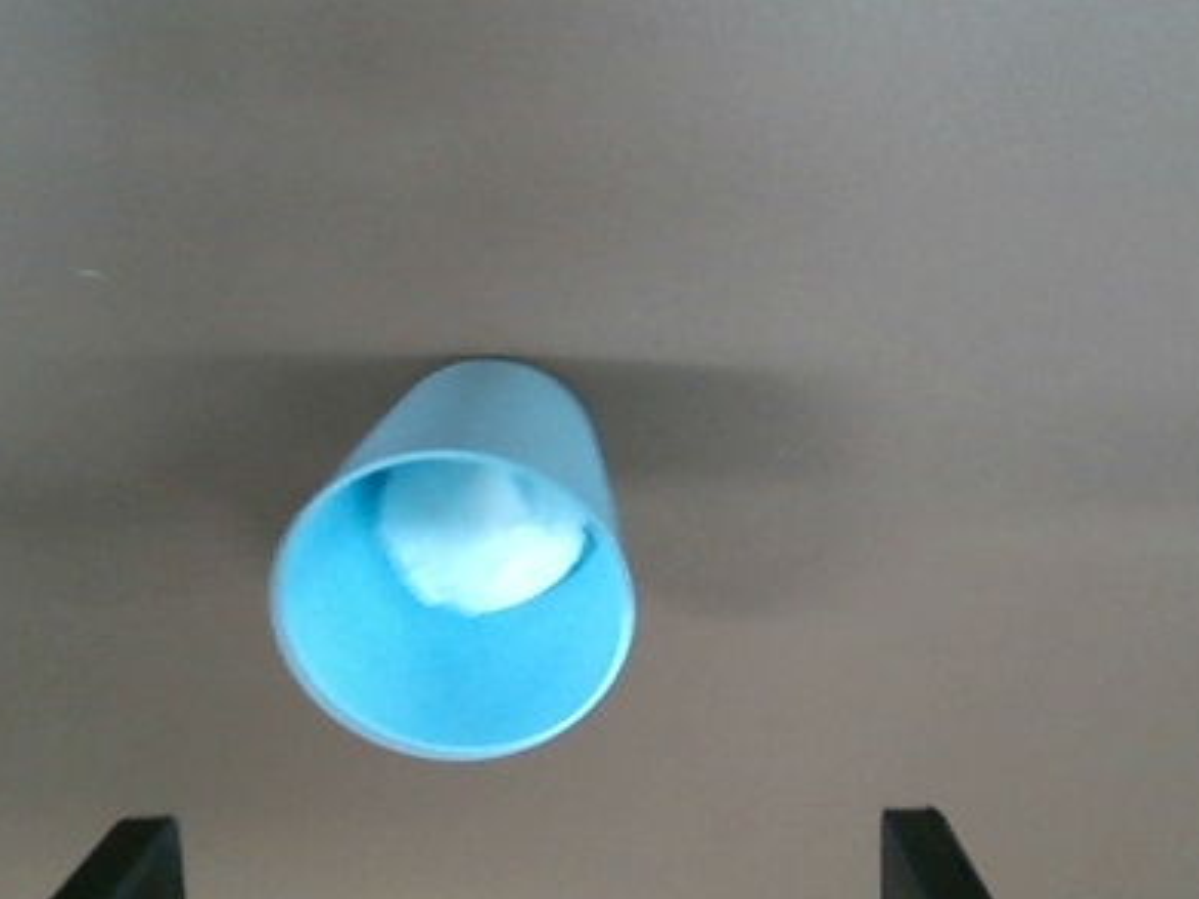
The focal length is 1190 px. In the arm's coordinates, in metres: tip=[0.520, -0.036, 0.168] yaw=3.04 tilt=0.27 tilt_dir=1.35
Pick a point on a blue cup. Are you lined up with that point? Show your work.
Blue cup: at (522, 698)
Where the gripper would land: (580, 455)
Offset right in the picture ≈ -0.014 m
Offset up in the picture ≈ -0.055 m
Picture right, in the arm's axes = (cos(yaw), sin(yaw)) = (cos(3.04), sin(3.04)) = (-0.995, 0.101)
Picture up, in the arm's axes = (-sin(yaw), cos(yaw)) = (-0.101, -0.995)
Move = offset right × picture right + offset up × picture up = -0.014 × (-0.995, 0.101) + (-0.055) × (-0.101, -0.995) = (0.019, 0.053) m
Goal = tip + move = (0.520, -0.036) + (0.019, 0.053) = (0.539, 0.017) m
Length of the move = √(0.019² + 0.053²) = 0.056 m
Lined up (within 0.02 m)? 0.056 ≥ 0.02, so no
